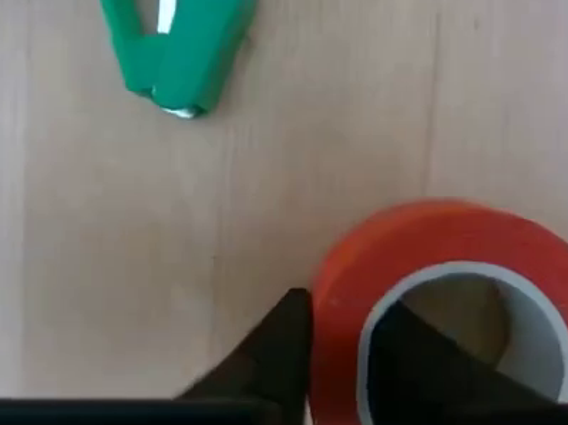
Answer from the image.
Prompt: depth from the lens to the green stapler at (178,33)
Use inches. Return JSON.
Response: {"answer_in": 3.8}

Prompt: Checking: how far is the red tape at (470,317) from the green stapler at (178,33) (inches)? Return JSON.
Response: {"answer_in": 3.7}

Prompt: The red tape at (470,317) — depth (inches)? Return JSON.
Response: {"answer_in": 4.5}

